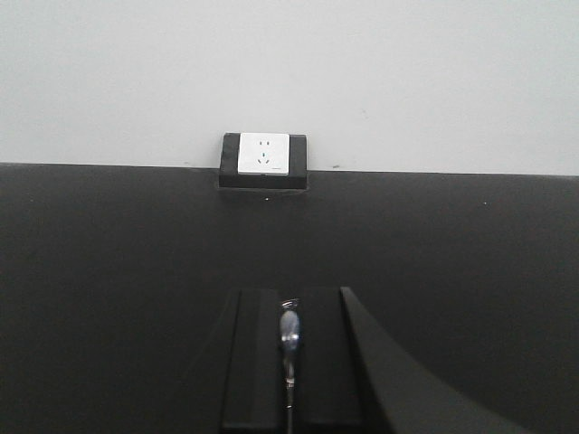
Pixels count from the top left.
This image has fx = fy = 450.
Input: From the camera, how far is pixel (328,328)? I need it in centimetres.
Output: Approx. 9.8 centimetres
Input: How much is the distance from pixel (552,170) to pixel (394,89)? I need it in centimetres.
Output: Approx. 32.9 centimetres
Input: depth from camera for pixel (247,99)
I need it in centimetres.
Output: Approx. 76.5 centimetres
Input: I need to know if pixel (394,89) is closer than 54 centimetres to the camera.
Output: No
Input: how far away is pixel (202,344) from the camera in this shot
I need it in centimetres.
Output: Approx. 41.2 centimetres
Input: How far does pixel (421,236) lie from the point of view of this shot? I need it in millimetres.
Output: Approx. 608 millimetres
